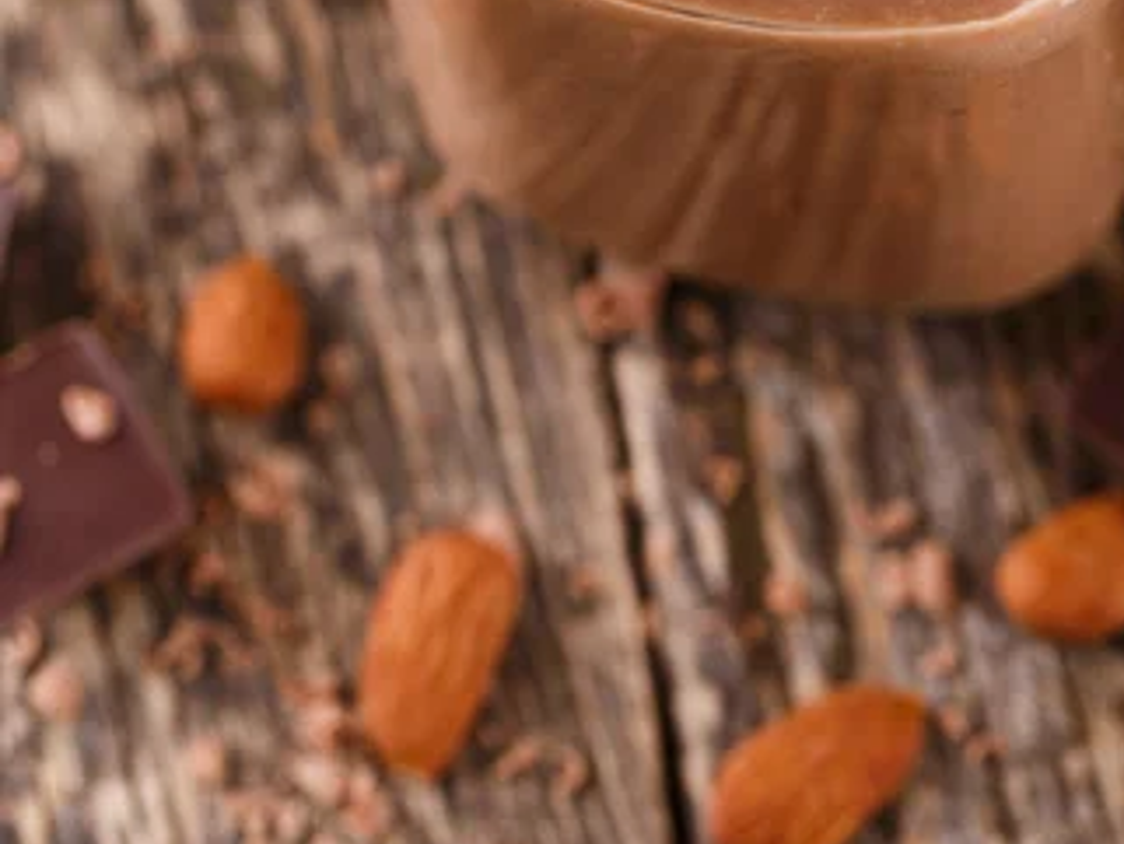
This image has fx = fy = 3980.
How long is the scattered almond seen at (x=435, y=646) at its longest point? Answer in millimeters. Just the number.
27
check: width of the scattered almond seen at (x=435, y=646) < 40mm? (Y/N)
Y.
